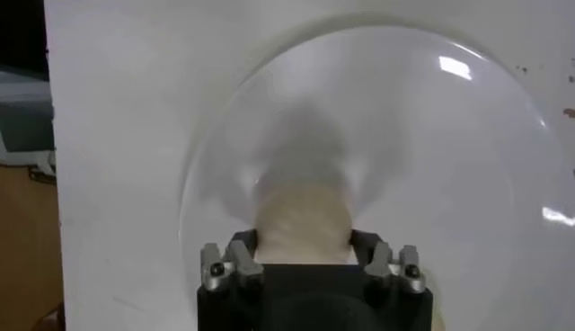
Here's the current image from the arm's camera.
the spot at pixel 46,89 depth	67 cm
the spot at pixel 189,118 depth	24 cm
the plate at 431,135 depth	25 cm
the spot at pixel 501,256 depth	25 cm
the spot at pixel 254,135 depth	23 cm
